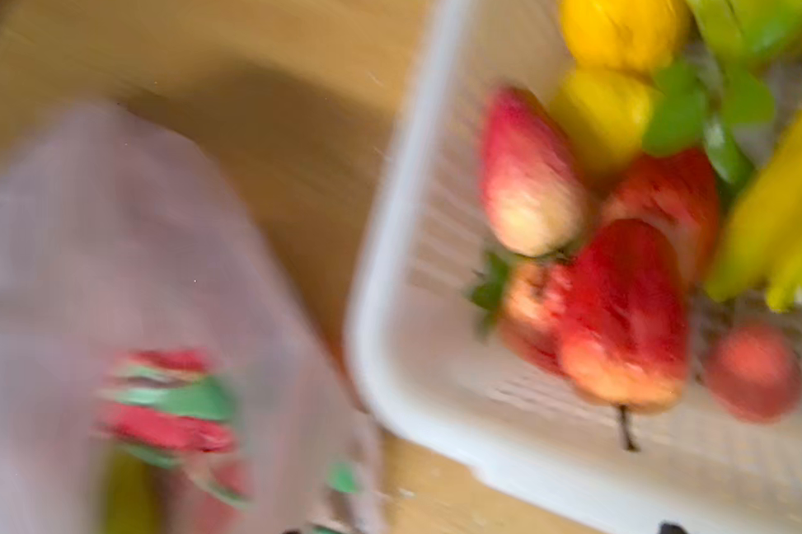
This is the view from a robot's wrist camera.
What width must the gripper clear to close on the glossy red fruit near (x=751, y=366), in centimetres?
3.5 cm
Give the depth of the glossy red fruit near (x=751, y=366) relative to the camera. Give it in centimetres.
22.2 cm
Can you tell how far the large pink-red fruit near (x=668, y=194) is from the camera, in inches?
9.4 in
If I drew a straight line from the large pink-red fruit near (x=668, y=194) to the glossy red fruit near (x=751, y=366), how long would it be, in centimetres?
7.3 cm
